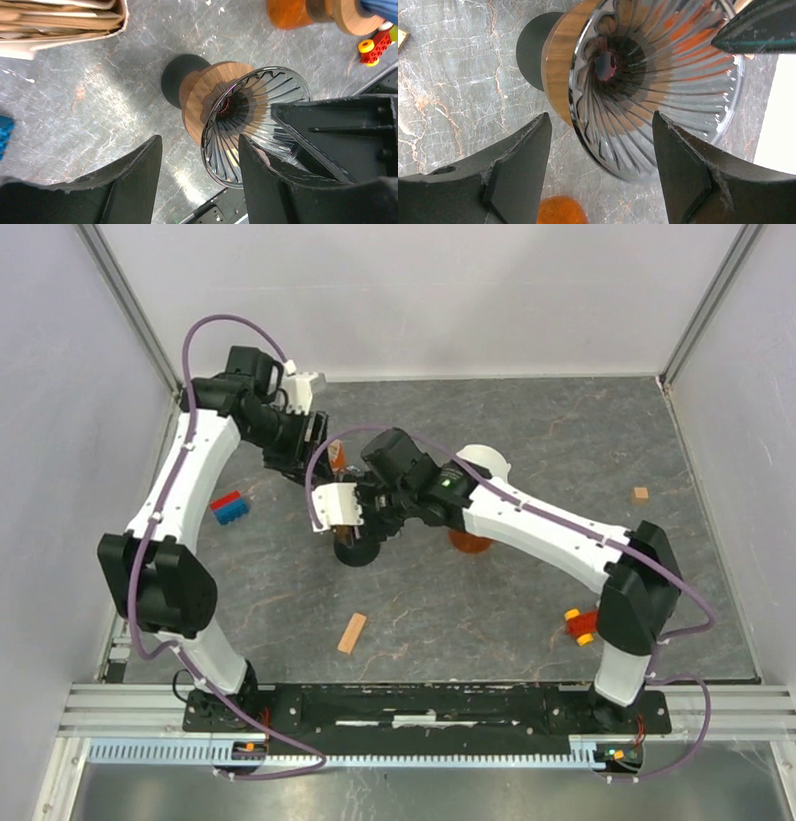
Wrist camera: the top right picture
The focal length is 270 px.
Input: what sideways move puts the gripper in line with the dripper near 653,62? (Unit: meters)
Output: right by 0.036
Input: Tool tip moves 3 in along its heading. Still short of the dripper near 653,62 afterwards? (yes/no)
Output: no
